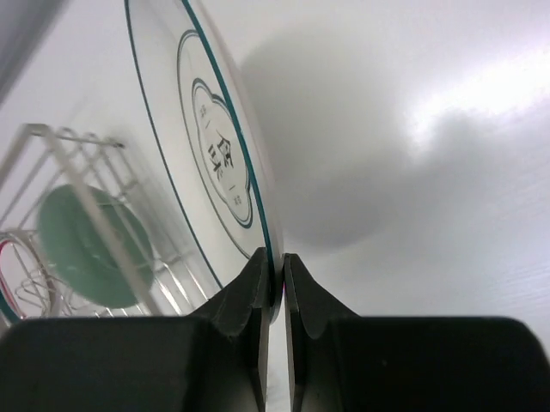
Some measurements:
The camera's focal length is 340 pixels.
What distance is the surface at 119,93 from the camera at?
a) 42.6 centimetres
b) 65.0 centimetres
a
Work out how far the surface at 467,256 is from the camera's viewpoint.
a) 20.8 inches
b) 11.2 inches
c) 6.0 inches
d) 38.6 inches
b
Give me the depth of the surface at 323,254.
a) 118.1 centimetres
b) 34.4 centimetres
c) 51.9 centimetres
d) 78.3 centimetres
b
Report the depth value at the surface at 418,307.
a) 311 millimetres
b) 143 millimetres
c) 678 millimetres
a
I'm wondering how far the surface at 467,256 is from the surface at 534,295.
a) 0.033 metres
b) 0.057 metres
b
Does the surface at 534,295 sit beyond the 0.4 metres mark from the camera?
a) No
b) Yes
a
